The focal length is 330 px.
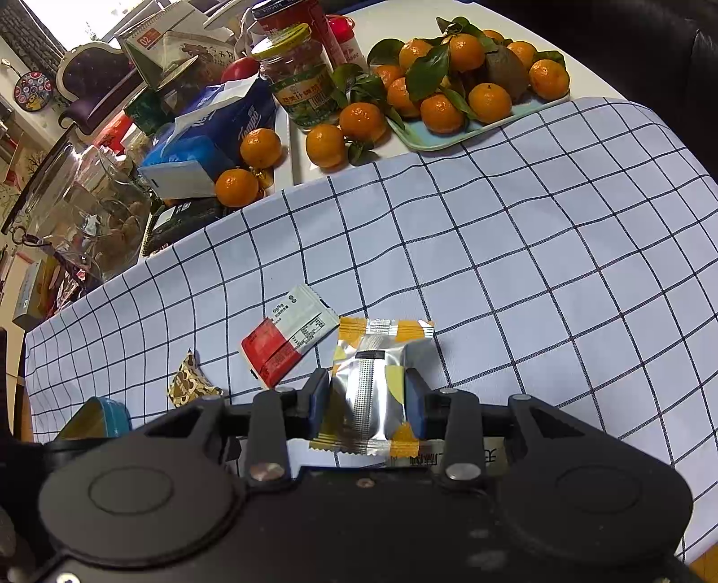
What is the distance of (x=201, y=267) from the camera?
0.290 m

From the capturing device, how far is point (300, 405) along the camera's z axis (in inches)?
3.85

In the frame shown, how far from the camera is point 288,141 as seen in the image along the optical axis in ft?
1.060

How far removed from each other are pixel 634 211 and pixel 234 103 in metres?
0.399

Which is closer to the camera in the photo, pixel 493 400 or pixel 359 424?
pixel 359 424

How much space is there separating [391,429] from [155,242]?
1.130 feet

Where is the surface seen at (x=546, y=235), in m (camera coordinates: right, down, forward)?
(0.127, -0.042, 0.210)

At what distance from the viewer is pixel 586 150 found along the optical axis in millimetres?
225

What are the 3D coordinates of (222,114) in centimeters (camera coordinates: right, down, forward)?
(-15.5, -19.3, 29.6)

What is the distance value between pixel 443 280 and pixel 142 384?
310 mm

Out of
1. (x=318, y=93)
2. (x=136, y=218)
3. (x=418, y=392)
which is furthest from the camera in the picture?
(x=136, y=218)

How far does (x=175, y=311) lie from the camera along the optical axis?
0.296 metres

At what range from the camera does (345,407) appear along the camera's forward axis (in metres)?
0.138

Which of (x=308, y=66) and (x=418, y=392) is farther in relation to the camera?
(x=308, y=66)

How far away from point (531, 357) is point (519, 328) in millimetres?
20

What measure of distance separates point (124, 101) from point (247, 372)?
2.301m

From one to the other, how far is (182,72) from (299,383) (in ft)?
1.445

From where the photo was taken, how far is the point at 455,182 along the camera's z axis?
25.2cm

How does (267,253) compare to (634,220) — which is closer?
(634,220)

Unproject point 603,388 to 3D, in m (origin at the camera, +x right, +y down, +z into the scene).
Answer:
(0.141, 0.056, 0.158)

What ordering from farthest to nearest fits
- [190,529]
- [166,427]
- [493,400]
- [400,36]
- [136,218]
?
[400,36]
[136,218]
[493,400]
[166,427]
[190,529]

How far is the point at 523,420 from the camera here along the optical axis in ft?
0.240

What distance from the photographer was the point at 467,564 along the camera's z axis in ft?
0.114
